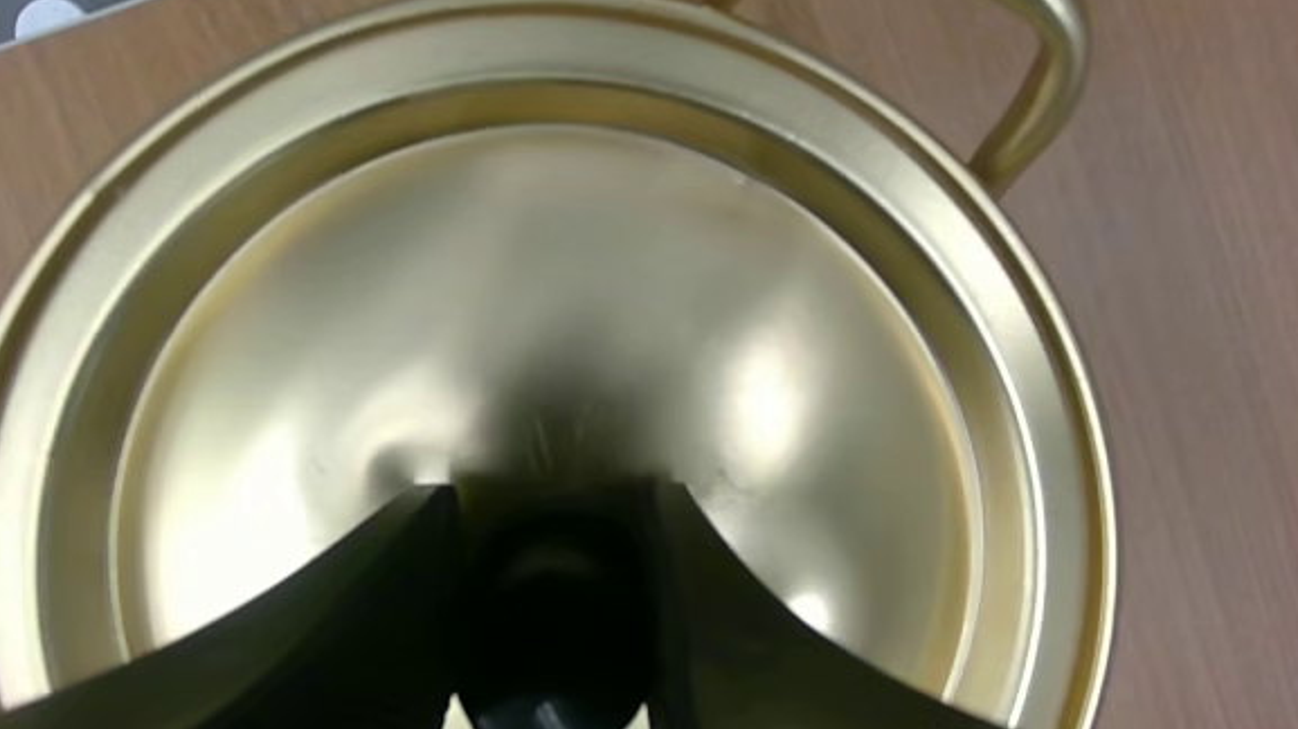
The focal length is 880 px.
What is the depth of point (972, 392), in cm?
13.9
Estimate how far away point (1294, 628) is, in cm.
21.2
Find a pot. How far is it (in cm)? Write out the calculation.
Pixel: (547, 230)
Edge pixels: (27, 265), (1067, 324)
Size in the image = sqrt((1067 - 27)^2 + (324 - 265)^2) = 1042 px
Actual size: about 15.3 cm
Distance from the camera = focal length * actual size / size in the image = 880 * 15.3 / 1042 = 12.9 cm
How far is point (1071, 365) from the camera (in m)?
0.14
